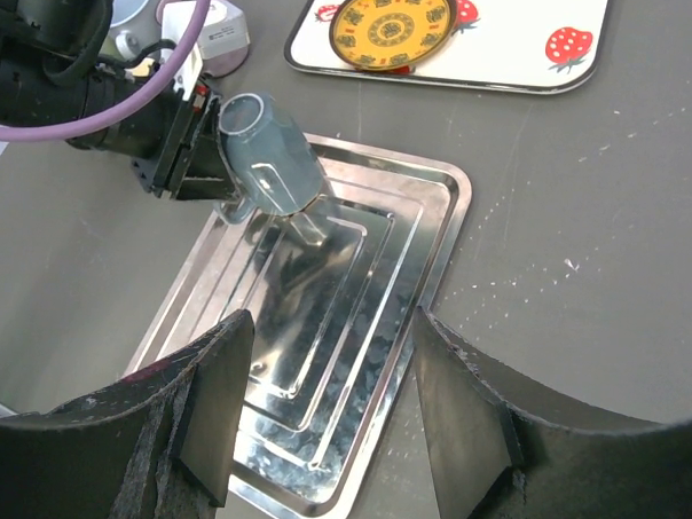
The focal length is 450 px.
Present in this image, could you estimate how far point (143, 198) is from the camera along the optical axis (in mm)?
548

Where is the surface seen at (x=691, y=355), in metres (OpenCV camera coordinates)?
(0.261, 0.073, 0.336)

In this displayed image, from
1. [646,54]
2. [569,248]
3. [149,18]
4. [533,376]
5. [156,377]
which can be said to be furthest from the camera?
[149,18]

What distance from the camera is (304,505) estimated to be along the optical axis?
363 mm

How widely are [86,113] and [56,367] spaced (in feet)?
1.044

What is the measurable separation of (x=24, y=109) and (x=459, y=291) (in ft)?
1.145

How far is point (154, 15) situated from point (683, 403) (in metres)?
0.678

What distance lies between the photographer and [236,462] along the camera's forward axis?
393 millimetres

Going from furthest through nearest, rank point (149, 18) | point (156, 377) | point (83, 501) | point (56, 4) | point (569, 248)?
point (149, 18) > point (569, 248) > point (56, 4) > point (156, 377) > point (83, 501)

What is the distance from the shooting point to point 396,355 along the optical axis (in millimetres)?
392

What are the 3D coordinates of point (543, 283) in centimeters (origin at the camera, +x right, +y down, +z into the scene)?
(17.0, 2.1, 38.5)

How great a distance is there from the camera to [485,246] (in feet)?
1.349

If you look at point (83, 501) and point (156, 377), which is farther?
point (156, 377)

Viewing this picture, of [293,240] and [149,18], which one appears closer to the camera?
[293,240]

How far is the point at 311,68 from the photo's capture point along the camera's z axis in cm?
54.6

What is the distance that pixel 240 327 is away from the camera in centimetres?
12.7

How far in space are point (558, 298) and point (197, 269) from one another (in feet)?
1.169

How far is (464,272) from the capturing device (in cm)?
40.7

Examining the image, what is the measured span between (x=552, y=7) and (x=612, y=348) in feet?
1.236

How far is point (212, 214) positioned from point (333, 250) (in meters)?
0.155

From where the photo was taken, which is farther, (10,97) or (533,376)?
(533,376)

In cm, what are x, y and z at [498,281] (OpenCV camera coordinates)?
(13.5, 1.9, 39.6)

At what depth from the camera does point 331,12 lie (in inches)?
22.78
